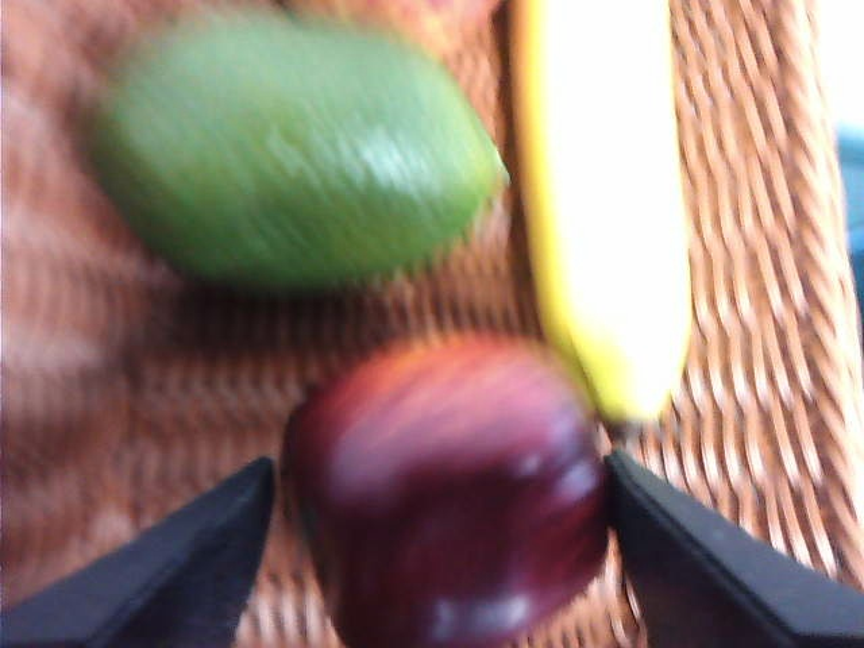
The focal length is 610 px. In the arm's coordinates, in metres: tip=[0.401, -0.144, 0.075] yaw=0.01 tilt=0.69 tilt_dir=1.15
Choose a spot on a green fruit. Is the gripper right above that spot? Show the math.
Green fruit: pixel (292, 162)
Where the gripper would land: (447, 472)
Gap right in the picture ≈ -0.034 m
Gap up in the picture ≈ 0.054 m
Picture right, in the arm's axes = (cos(yaw), sin(yaw)) = (cos(0.01), sin(0.01)) = (1.000, 0.010)
Picture up, in the arm's axes = (-sin(yaw), cos(yaw)) = (-0.010, 1.000)
Move = gap right × picture right + gap up × picture up = -0.034 × (1.000, 0.010) + 0.054 × (-0.010, 1.000) = (-0.035, 0.054) m
Target = tip + move = (0.401, -0.144) + (-0.035, 0.054) = (0.366, -0.090) m
Distance to move = √((-0.035)² + 0.054²) = 0.064 m
Lined up (within 0.02 m)? 0.064 ≥ 0.02, so no
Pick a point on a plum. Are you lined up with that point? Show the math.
Plum: pixel (446, 500)
Where the gripper would land: (447, 472)
Gap right in the picture ≈ -0.008 m
Gap up in the picture ≈ -0.005 m
Picture right, in the arm's axes = (cos(yaw), sin(yaw)) = (cos(0.01), sin(0.01)) = (1.000, 0.010)
Picture up, in the arm's axes = (-sin(yaw), cos(yaw)) = (-0.010, 1.000)
Move = gap right × picture right + gap up × picture up = -0.008 × (1.000, 0.010) + (-0.005) × (-0.010, 1.000) = (-0.008, -0.005) m
Target = tip + move = (0.401, -0.144) + (-0.008, -0.005) = (0.393, -0.149) m
Distance to move = √((-0.008)² + (-0.005)²) = 0.009 m
Lined up (within 0.02 m)? 0.009 < 0.02, so yes
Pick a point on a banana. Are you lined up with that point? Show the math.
Banana: pixel (600, 204)
Where the gripper would land: (447, 472)
Gap right in the picture ≈ 0.039 m
Gap up in the picture ≈ 0.063 m
Picture right, in the arm's axes = (cos(yaw), sin(yaw)) = (cos(0.01), sin(0.01)) = (1.000, 0.010)
Picture up, in the arm's axes = (-sin(yaw), cos(yaw)) = (-0.010, 1.000)
Move = gap right × picture right + gap up × picture up = 0.039 × (1.000, 0.010) + 0.063 × (-0.010, 1.000) = (0.038, 0.063) m
Target = tip + move = (0.401, -0.144) + (0.038, 0.063) = (0.439, -0.081) m
Distance to move = √(0.038² + 0.063²) = 0.074 m
Lined up (within 0.02 m)? 0.074 ≥ 0.02, so no
